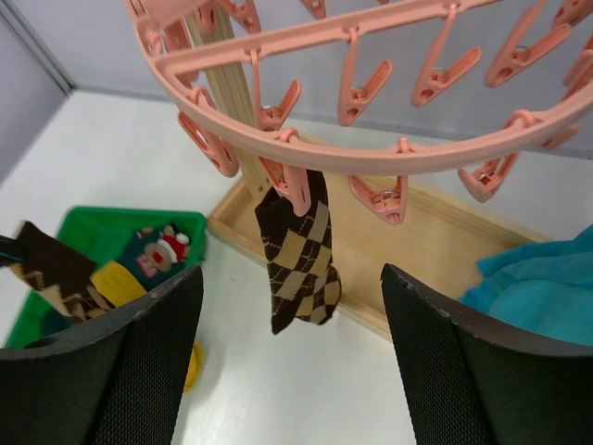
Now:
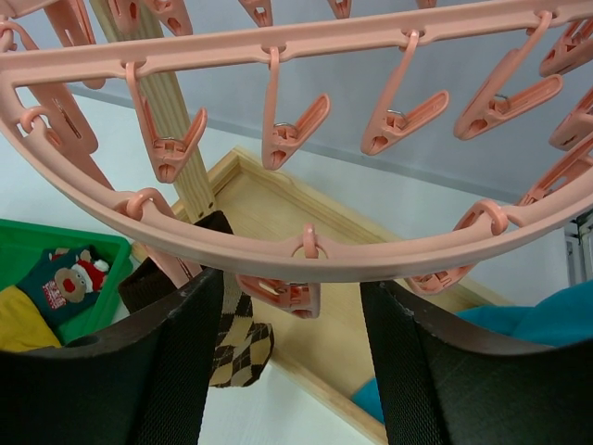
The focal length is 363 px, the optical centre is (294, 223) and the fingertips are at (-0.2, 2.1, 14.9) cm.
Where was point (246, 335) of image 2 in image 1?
[325, 268]
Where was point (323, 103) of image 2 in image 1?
[386, 66]
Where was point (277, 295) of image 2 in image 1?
[374, 202]
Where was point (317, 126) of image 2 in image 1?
[381, 86]
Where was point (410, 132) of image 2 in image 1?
[451, 83]
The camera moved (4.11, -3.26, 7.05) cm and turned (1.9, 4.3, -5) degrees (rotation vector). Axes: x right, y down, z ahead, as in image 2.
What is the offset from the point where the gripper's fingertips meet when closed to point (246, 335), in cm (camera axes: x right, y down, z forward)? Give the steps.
Match in image 1: (325, 268)
Lens distortion: small
With the camera's turn undone = (325, 268) rotated by (-1.9, -4.3, 5) degrees = (293, 281)
Disparity in y = 281 − 335 = -54 px
Pixels from centre = 281 − 223 = 58 px
Depth = (focal length × move down − pixels from centre × move ahead) ÷ disparity = (363 × (-3.26) − 58 × 7.05) ÷ (-54) = (-1183.38 − 408.9) ÷ (-54) = -1592.28 ÷ (-54) = 29.5 cm
Right of the camera = (x − centre x) × depth ÷ focal length = (246 − 294) × 29.5 ÷ 363 = -3.9 cm
Down from the camera = (y − centre y) × depth ÷ focal length = (335 − 223) × 29.5 ÷ 363 = 9.1 cm
From the fingertips = (right, down, depth) − fingertips = (-3.9, 9.1, 29.5) − (-0.2, 2.1, 14.9) = (-3.7, 7.0, 14.6) cm
Would the fingertips close on that exact spot? no
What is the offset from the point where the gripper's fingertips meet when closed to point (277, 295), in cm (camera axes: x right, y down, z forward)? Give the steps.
Match in image 1: (374, 202)
Lens distortion: small
With the camera's turn undone = (374, 202) rotated by (-1.9, -4.3, 5) degrees = (347, 220)
Disparity in y = 220 − 295 = -75 px
Pixels from centre = 220 − 223 = -3 px
Depth = (focal length × move down − pixels from centre × move ahead) ÷ disparity = (363 × (-3.26) − (-3) × 7.05) ÷ (-75) = (-1183.38 − (-21.15)) ÷ (-75) = -1162.23 ÷ (-75) = 15.5 cm
Right of the camera = (x − centre x) × depth ÷ focal length = (277 − 294) × 15.5 ÷ 363 = -0.7 cm
Down from the camera = (y − centre y) × depth ÷ focal length = (295 − 223) × 15.5 ÷ 363 = 3.1 cm
From the fingertips = (right, down, depth) − fingertips = (-0.7, 3.1, 15.5) − (-0.2, 2.1, 14.9) = (-0.5, 1.0, 0.6) cm
Would the fingertips close on that exact spot? maybe
